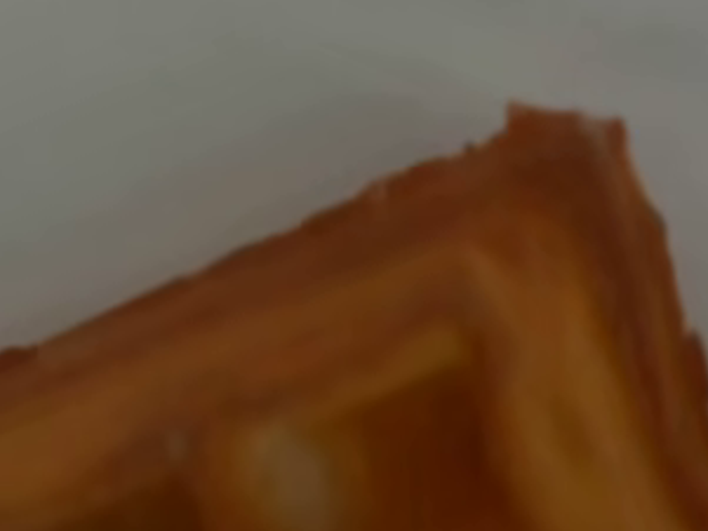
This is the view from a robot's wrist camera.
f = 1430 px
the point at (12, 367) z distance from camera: 12 cm.
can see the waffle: YES.
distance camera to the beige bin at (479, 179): Not visible.
